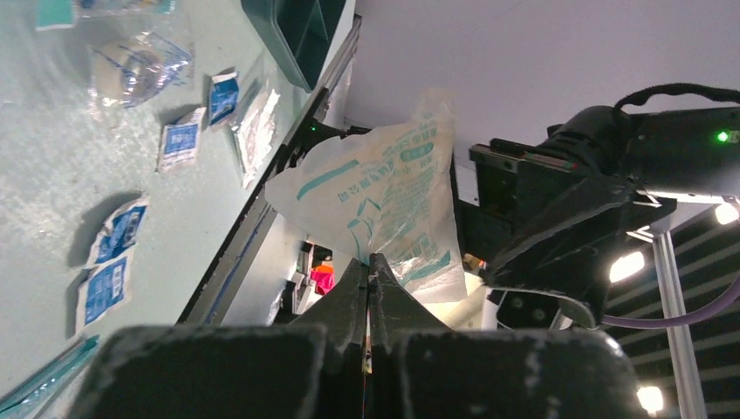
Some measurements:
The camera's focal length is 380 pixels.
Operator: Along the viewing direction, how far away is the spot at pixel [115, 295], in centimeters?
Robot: 26.7 centimeters
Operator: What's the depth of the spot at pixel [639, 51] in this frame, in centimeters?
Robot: 67.8 centimeters
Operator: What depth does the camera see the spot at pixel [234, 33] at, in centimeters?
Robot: 30.7 centimeters
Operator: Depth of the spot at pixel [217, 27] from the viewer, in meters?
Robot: 0.282 meters
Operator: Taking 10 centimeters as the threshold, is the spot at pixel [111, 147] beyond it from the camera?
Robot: yep
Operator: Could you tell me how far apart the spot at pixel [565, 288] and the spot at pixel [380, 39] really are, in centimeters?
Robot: 72.7 centimeters
